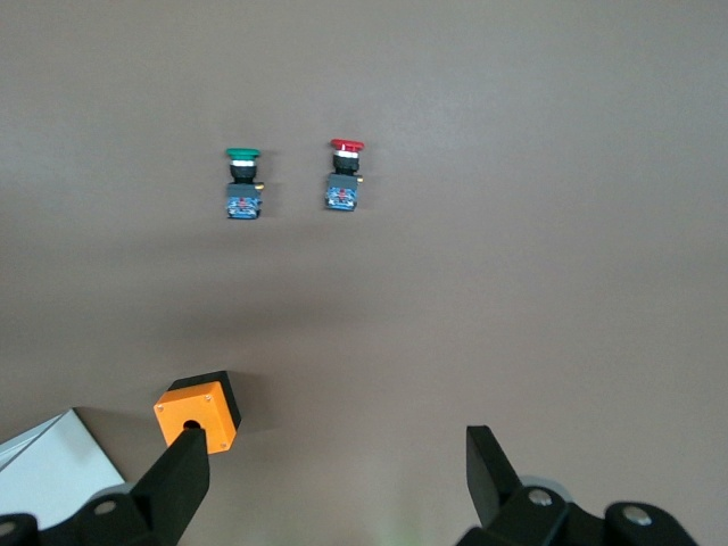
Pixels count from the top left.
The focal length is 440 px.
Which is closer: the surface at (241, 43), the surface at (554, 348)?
surface at (241, 43)

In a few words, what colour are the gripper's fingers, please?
They are black.

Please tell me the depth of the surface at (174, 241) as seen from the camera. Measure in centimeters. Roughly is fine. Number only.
53

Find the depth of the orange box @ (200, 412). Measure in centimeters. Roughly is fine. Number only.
52

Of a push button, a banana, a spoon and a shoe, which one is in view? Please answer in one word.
Button

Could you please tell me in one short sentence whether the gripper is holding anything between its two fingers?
No, there is nothing held between the gripper's two fingers.

